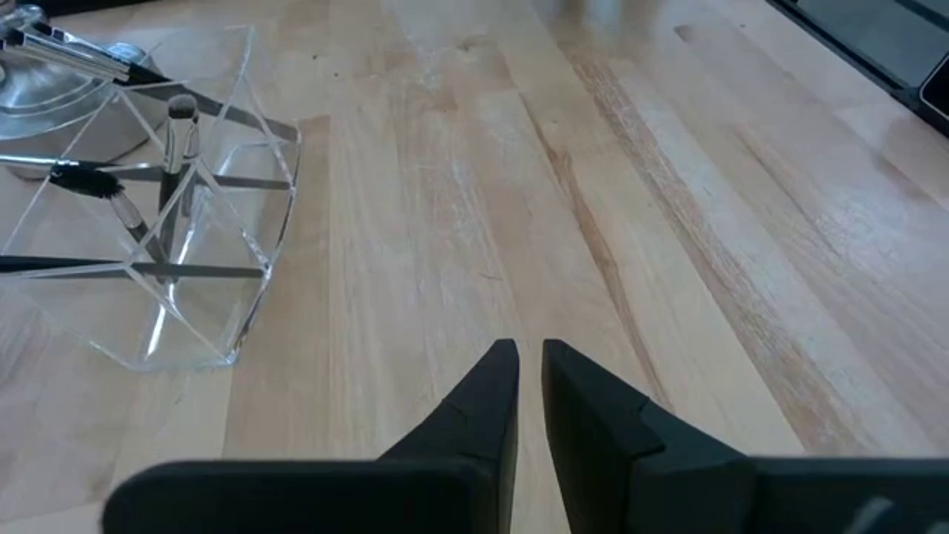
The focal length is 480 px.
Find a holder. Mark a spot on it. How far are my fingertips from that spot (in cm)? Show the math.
Where the fingertips would meet: at (522, 356), depth ≈ 11.0 cm
Holder: at (129, 304), depth ≈ 26.2 cm
Ahead = object depth - fingertip depth = 26.2 - 11.0 = 15.2 cm
Right of the fingertips ≈ -20.2 cm
Down from the fingertips ≈ -0.1 cm
Total distance = √(ahead² + right² + down²) = √(15.2² + (-20.2)² + (-0.1)²) = 25.3 cm
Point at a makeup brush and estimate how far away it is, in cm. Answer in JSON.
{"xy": [91, 183], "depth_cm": 13.4}
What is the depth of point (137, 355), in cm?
24.1
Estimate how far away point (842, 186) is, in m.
0.270
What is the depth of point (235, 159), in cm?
32.6
